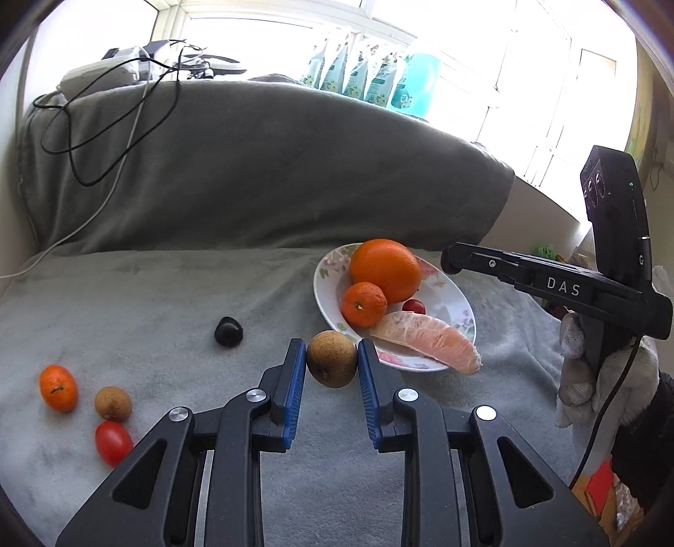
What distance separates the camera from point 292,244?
1.135ft

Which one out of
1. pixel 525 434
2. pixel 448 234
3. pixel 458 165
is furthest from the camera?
pixel 448 234

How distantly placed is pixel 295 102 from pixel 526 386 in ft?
1.365

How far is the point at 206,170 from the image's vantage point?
0.812 ft

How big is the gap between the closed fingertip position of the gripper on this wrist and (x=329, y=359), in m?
0.019

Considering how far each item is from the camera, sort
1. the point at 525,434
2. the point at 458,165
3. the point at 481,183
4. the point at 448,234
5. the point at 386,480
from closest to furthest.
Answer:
the point at 386,480, the point at 525,434, the point at 458,165, the point at 481,183, the point at 448,234

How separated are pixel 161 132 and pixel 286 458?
322 mm

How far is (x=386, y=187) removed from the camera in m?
0.340

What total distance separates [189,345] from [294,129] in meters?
0.244

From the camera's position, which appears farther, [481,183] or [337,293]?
[481,183]

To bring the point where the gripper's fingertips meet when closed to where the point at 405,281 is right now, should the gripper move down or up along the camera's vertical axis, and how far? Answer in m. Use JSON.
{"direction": "up", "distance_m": 0.033}

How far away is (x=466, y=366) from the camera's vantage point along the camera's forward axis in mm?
179

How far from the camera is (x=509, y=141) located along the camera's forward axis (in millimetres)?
1187

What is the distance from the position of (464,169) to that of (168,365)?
46.2cm

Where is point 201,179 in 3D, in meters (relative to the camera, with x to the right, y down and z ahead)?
(-0.148, -0.114, 0.251)

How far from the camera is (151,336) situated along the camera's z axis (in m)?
0.178

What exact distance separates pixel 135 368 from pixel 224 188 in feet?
0.704

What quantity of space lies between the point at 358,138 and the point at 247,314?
0.238 meters

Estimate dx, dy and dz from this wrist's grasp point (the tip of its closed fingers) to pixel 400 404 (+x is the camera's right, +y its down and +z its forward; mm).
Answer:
(22, 4, -58)

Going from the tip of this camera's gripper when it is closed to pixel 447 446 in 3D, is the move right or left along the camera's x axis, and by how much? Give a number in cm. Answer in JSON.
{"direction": "right", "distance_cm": 3.0}

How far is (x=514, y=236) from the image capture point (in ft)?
1.758

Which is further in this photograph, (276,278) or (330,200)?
(330,200)

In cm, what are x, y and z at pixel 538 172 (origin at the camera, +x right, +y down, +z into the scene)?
(155.0, -81.0, 136.3)

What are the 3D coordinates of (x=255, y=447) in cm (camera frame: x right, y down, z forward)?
(-2.3, 4.9, 6.2)

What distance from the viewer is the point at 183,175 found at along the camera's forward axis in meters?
0.240

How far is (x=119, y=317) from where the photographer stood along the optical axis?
178 mm

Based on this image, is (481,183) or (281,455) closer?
(281,455)
